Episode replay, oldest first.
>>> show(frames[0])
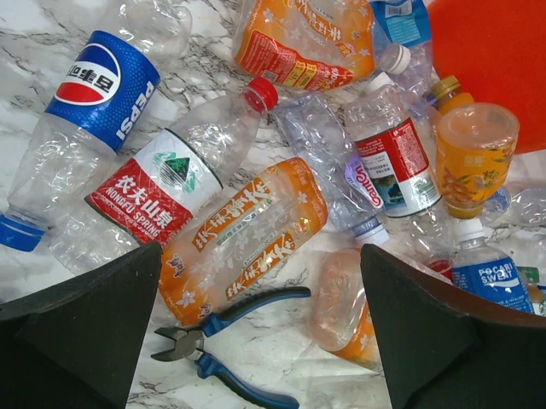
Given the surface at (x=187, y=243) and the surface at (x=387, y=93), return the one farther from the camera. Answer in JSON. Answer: {"estimate": "surface at (x=387, y=93)"}
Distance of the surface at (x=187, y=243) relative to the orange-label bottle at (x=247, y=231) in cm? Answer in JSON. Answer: {"estimate_cm": 5.1}
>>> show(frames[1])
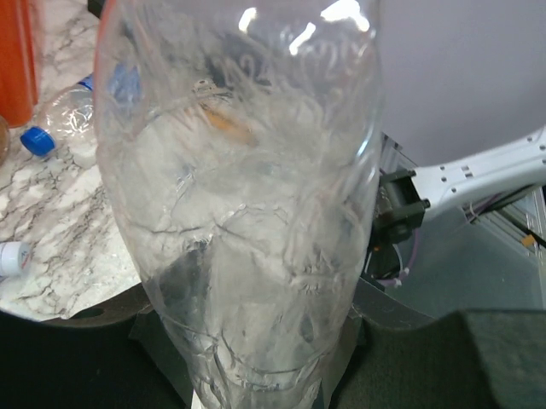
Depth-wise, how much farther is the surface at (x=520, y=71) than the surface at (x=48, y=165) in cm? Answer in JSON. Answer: {"estimate_cm": 15.1}
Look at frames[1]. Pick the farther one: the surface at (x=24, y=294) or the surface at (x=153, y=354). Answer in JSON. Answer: {"estimate": "surface at (x=24, y=294)"}
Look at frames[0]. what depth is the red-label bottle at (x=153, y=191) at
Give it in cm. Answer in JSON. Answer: {"estimate_cm": 25.3}
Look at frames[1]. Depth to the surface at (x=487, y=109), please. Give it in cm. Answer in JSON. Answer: {"estimate_cm": 61.0}
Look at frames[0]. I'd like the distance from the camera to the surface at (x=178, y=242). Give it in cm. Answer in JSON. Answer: {"estimate_cm": 28.1}
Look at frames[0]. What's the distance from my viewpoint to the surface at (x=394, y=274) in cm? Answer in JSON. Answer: {"estimate_cm": 10.8}
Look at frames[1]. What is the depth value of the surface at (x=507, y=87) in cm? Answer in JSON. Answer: {"estimate_cm": 57.2}
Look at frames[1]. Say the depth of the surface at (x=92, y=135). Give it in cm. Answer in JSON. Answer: {"estimate_cm": 44.2}
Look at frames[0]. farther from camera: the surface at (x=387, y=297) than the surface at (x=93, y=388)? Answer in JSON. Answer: {"estimate": true}
